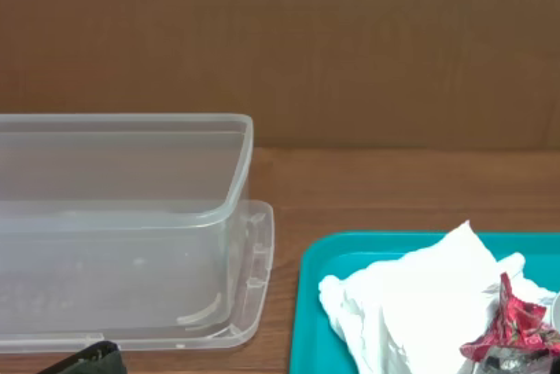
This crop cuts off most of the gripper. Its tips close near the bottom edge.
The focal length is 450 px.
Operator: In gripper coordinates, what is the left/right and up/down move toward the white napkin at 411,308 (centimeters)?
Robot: Right: 4.9cm and down: 12.8cm.
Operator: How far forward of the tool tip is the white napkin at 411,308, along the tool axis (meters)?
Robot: About 0.180m.
